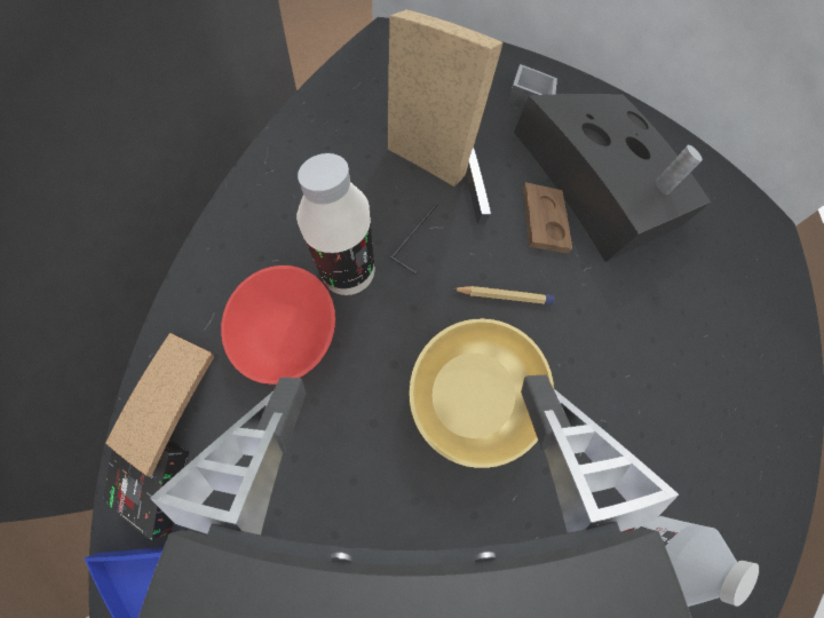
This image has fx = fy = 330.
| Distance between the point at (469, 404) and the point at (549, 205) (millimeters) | 234 mm |
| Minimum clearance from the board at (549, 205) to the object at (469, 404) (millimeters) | 110 mm |
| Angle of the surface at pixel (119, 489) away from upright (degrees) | 90° |
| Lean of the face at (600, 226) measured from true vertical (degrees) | 0° |
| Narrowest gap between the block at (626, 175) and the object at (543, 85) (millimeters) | 23 mm |
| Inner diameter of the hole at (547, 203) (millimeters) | 21 mm |
